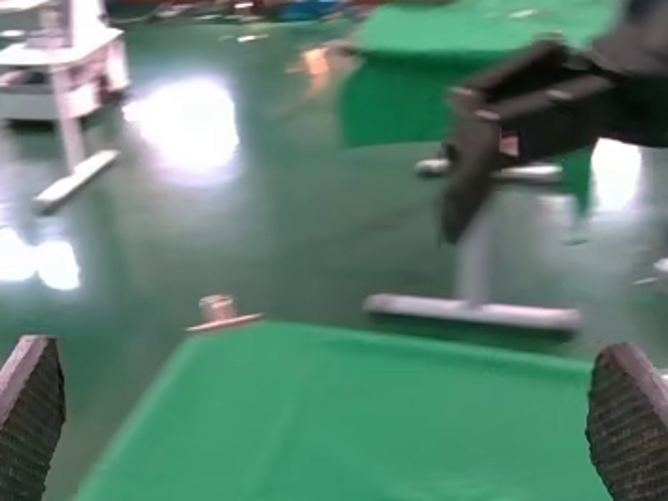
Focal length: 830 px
The point at (322, 140) lies at roughly 3.25 m from the camera.
Of the point at (657, 426) and the point at (101, 496), the camera is closer to the point at (657, 426).
Of the point at (578, 278) and the point at (190, 99), the one sitting further away is the point at (190, 99).
The 3D distance between the point at (101, 496) and the point at (305, 235) comes to 1.87 m.
Seen from the camera, the point at (305, 235) lies at a depth of 2.56 m.
The point at (86, 110) appears at a camera distance of 3.57 m.
The point at (322, 140) and the point at (190, 99) are 0.80 m apart.
